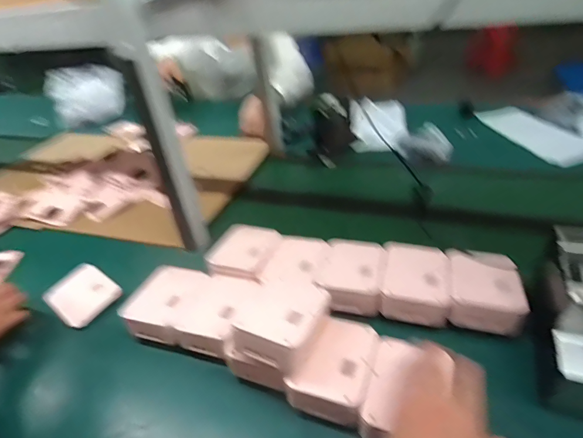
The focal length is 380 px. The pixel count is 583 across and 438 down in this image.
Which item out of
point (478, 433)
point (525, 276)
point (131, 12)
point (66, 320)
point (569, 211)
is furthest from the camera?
point (569, 211)

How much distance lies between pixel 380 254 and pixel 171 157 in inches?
15.47

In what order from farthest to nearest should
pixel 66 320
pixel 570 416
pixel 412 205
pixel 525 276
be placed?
pixel 412 205, pixel 66 320, pixel 525 276, pixel 570 416

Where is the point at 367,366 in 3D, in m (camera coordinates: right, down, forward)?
(0.099, 0.191, 0.496)

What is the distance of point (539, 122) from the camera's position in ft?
3.629

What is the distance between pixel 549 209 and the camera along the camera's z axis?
97.7 cm

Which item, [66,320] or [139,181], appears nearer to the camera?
[66,320]

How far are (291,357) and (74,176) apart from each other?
2.863 ft

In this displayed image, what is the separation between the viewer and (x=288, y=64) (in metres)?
1.297

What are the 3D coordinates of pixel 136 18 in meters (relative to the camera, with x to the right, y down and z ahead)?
(-0.223, -0.290, 0.552)

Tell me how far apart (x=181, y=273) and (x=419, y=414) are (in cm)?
46.1

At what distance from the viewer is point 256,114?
1108 mm

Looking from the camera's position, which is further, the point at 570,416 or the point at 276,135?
the point at 276,135

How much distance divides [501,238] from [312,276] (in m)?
0.426

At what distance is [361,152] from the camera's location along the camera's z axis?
105.9cm

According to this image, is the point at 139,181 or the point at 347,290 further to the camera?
the point at 139,181

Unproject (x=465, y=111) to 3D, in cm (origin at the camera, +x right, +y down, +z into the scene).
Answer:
(50.6, -31.2, 110.7)

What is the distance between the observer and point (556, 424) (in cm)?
46.9

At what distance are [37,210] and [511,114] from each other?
1.346 meters

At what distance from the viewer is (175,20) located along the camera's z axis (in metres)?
0.563

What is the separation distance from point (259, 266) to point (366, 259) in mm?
179

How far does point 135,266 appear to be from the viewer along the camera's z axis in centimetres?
76.9

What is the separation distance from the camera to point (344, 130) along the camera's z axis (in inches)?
41.21
